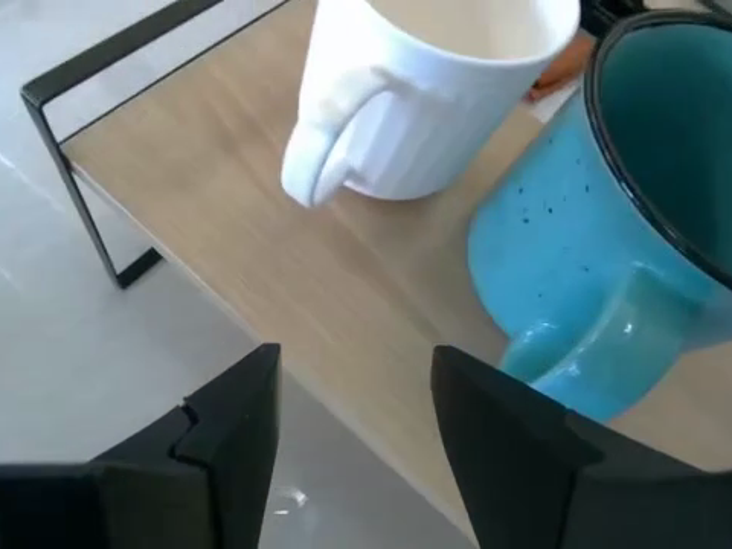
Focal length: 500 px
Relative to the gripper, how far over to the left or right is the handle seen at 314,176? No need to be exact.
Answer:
Left by 1 centimetre
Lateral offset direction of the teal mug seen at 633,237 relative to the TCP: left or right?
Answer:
Right
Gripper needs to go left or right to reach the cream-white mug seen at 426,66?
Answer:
Right
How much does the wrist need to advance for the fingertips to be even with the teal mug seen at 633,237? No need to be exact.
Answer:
4 centimetres
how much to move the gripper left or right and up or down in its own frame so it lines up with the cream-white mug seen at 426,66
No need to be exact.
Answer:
Right by 2 centimetres, up by 7 centimetres
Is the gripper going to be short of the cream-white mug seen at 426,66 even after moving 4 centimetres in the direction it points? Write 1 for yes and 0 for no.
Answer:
1
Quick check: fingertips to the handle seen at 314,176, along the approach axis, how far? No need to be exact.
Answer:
6 centimetres
